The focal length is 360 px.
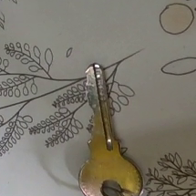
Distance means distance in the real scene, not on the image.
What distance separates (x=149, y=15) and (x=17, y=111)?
0.052 metres

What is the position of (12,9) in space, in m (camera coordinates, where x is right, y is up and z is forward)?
(-0.026, 0.026, 0.106)

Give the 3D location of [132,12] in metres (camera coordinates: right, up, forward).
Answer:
(0.009, 0.023, 0.094)

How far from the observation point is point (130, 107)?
0.101 metres

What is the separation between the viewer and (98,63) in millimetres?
101

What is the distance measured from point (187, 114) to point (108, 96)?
22 millimetres

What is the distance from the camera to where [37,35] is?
0.105 metres

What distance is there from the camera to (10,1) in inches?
4.15

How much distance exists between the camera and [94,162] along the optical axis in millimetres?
107

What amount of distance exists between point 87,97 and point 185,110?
28 millimetres

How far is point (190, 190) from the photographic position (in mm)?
100

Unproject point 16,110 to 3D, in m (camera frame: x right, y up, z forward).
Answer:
(-0.026, -0.004, 0.114)

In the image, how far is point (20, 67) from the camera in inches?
4.32

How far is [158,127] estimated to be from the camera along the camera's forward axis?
3.90 inches

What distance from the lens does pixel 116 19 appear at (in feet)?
0.314

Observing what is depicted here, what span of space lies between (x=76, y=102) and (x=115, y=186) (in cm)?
2.7
